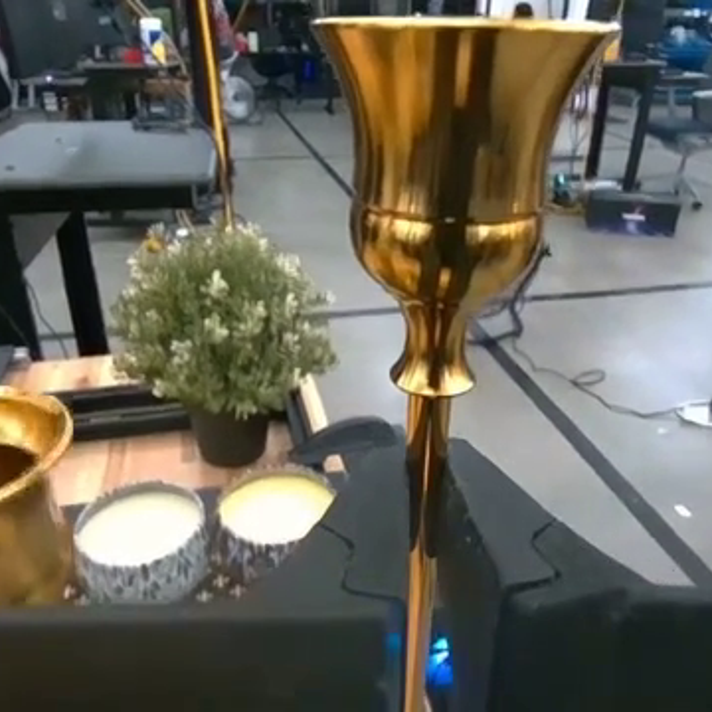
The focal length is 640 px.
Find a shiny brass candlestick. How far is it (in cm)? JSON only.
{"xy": [457, 82], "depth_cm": 7.8}
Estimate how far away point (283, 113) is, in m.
7.406
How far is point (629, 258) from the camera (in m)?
3.604
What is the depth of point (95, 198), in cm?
103.6
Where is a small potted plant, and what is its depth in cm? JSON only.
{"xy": [220, 327], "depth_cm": 48.5}
